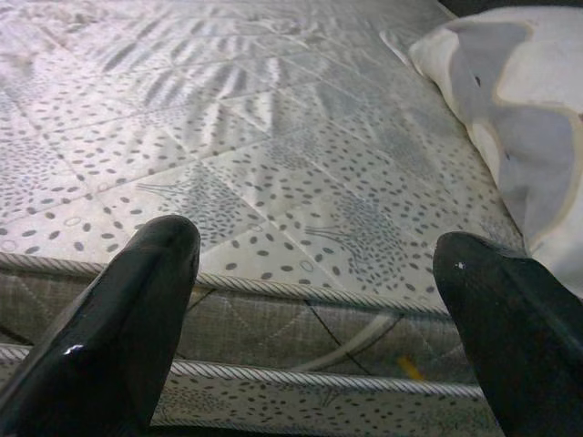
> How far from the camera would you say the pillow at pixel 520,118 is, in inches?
roughly 15.2in
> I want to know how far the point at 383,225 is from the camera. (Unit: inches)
roughly 12.9in
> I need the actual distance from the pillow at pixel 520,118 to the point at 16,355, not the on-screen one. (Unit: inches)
roughly 19.0in
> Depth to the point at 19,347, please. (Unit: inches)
roughly 9.7in
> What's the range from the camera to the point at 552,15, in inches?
roughly 18.4in
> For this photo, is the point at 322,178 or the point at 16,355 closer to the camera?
the point at 16,355
